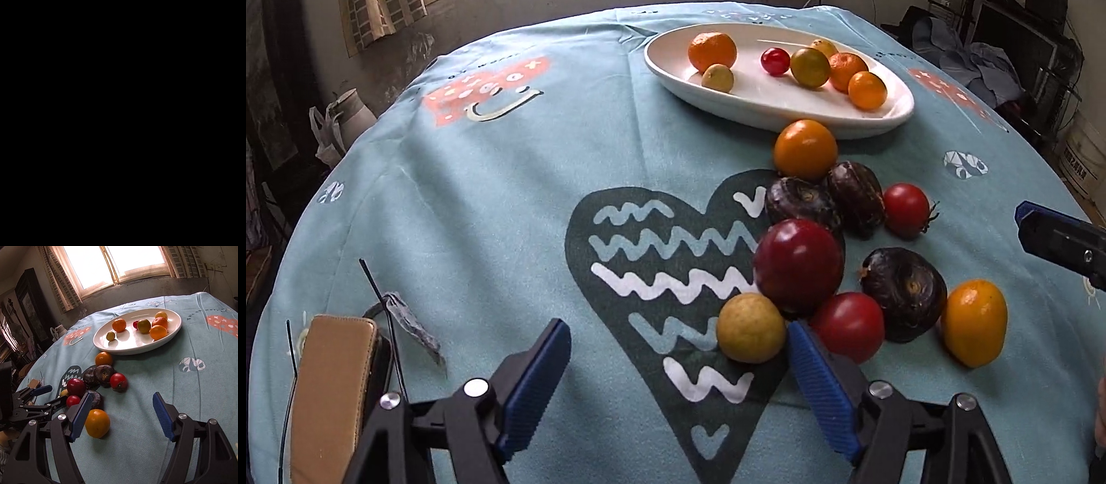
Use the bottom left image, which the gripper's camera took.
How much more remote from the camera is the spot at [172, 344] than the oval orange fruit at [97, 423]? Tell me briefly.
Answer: Around 9.8 cm deeper.
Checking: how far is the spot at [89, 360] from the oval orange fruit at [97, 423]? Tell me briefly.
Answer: Somewhere around 20.4 cm.
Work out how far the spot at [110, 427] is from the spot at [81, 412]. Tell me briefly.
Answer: About 8.1 cm, straight-line.
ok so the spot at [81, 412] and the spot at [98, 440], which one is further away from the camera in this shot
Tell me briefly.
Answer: The spot at [98, 440], by depth.
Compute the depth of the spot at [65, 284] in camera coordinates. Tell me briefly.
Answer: Estimated at 92.8 cm.
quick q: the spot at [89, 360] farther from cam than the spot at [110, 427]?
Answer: yes
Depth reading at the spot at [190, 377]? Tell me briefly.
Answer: Its depth is about 15.2 cm.
